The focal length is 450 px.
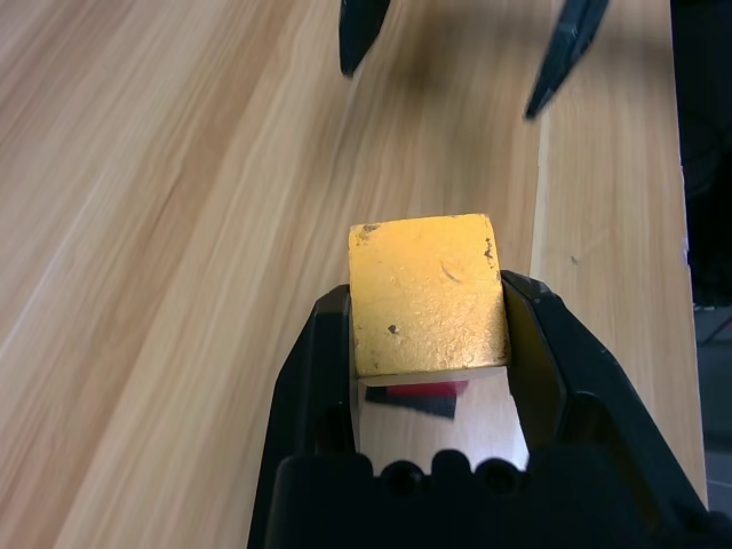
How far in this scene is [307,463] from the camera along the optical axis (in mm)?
64

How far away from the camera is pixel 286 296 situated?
27.0 centimetres

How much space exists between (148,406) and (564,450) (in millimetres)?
242

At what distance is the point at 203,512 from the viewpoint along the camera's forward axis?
8.81 inches

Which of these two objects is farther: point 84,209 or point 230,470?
point 84,209

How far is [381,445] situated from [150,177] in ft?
0.781

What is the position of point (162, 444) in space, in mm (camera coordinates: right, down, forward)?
(-108, 89, 239)

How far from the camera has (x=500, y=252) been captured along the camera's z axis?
0.272m

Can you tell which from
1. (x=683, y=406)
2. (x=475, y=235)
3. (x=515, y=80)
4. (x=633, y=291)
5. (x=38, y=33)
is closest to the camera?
(x=475, y=235)

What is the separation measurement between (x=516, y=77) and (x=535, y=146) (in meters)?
0.066

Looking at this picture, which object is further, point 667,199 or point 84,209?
point 84,209

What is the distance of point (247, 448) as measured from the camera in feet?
0.772

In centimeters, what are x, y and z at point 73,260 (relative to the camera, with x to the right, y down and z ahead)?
(-19.0, -1.1, 29.0)

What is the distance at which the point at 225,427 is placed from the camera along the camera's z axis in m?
0.241

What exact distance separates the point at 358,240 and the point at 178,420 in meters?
0.179

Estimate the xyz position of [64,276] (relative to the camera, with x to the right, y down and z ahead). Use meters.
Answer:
(-0.192, -0.001, 0.285)

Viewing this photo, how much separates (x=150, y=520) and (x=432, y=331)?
197 mm

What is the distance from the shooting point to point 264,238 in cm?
28.8

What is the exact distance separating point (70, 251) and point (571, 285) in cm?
31.5

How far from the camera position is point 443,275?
0.119 meters

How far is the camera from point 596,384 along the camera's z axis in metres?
0.082

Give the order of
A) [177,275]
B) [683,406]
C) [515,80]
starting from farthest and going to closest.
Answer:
[515,80], [177,275], [683,406]
